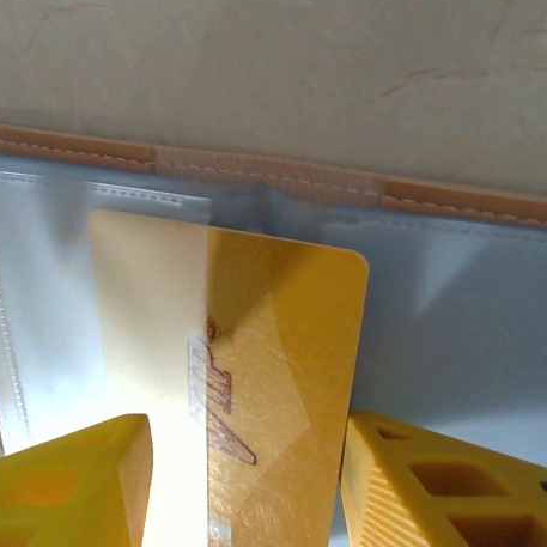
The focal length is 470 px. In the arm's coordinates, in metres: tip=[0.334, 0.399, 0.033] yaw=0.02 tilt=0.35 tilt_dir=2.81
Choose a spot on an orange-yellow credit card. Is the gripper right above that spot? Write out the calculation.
Orange-yellow credit card: at (277, 332)
Going straight down, the gripper lands at: (249, 425)
Gap right in the image ~ 0.005 m
Gap up in the image ~ 0.023 m
Image right, in the arm's axes = (cos(yaw), sin(yaw)) = (cos(0.02), sin(0.02)) = (1.000, 0.020)
Image up, in the arm's axes = (-sin(yaw), cos(yaw)) = (-0.020, 1.000)
Move = gap right * image right + gap up * image up = 0.005 * (1.000, 0.020) + 0.023 * (-0.020, 1.000) = (0.005, 0.023) m
Target = tip + move = (0.334, 0.399) + (0.005, 0.023) = (0.339, 0.422) m
Length of the move = sqrt(0.005**2 + 0.023**2) = 0.024 m
Lined up (within 0.02 m)? 0.024 >= 0.02, so no
